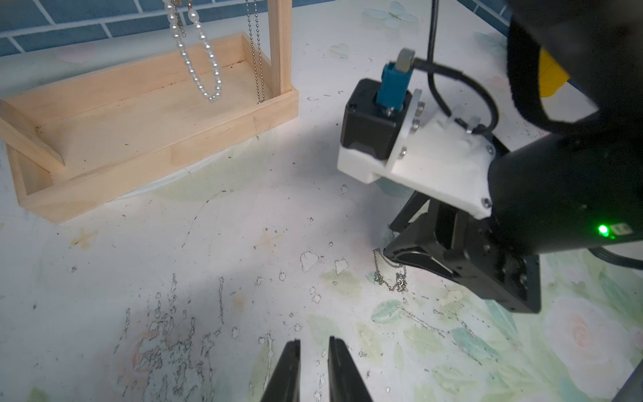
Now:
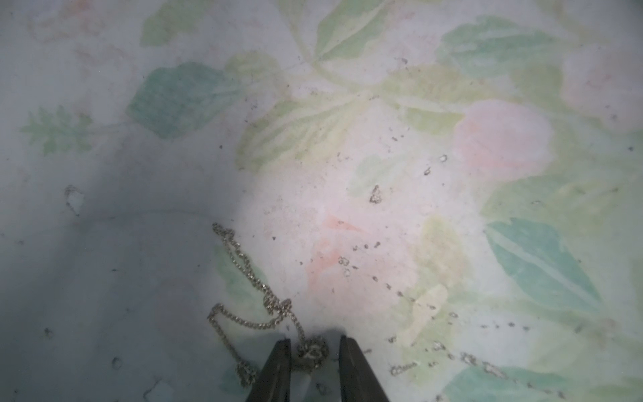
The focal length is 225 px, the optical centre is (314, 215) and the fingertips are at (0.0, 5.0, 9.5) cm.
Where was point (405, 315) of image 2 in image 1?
[444, 294]
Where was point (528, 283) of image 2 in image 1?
[492, 310]
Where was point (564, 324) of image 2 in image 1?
[503, 334]
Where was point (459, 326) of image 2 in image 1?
[463, 310]
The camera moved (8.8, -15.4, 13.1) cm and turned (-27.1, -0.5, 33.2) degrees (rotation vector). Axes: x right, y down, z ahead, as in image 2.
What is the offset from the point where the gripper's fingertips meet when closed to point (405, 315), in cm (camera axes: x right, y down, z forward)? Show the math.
In image 1: (444, 294)
Lens distortion: small
Corrected for the turn = (444, 294) rotated by (27.1, 0.5, -33.2) degrees = (442, 103)
Parallax in y = 103 - 315 = -212 px
Pixels from centre = 103 - 215 = -112 px
Depth = (focal length × move down - pixels from centre × move ahead) / parallax = (225 × (-15.4) - (-112) × 13.1) / (-212) = (-3465 - (-1467.2)) / (-212) = -1997.8 / (-212) = 9.4 cm
Right of the camera ≈ 3.8 cm
Down from the camera ≈ 3.9 cm
Offset = (right, down, depth) - fingertips = (3.8, 3.9, 9.4) - (0.0, 5.0, 9.5) = (3.8, -1.1, -0.1) cm
Would the fingertips close on that exact spot? maybe
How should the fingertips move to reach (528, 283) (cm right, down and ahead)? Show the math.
In image 1: (492, 310)
Lens distortion: small
Corrected for the turn = (492, 310) rotated by (27.1, 0.5, -33.2) degrees = (492, 89)
Parallax in y = 89 - 283 = -194 px
Pixels from centre = 89 - 215 = -126 px
Depth = (focal length × move down - pixels from centre × move ahead) / parallax = (225 × (-15.4) - (-126) × 13.1) / (-194) = (-3465 - (-1650.6)) / (-194) = -1814.4 / (-194) = 9.4 cm
Right of the camera ≈ 9.0 cm
Down from the camera ≈ 2.6 cm
Offset = (right, down, depth) - fingertips = (9.0, 2.6, 9.4) - (0.0, 5.0, 9.5) = (9.0, -2.4, -0.1) cm
Would the fingertips close on that exact spot? no
